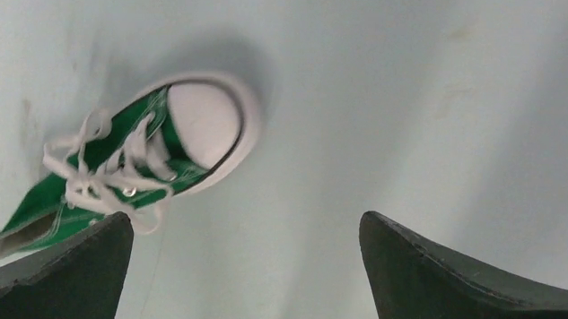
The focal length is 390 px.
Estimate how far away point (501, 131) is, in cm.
27.5
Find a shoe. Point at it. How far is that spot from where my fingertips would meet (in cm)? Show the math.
Where the fingertips would meet: pixel (243, 218), depth ≈ 14.9 cm
Shoe: pixel (151, 152), depth ≈ 29.4 cm
Ahead = object depth − fingertip depth = 29.4 − 14.9 = 14.5 cm
Right of the fingertips ≈ -7.1 cm
Down from the fingertips ≈ -3.2 cm
Total distance = √(ahead² + right² + down²) = √(14.5² + (-7.1)² + (-3.2)²) = 16.5 cm
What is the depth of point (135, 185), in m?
0.299
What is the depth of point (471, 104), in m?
0.277
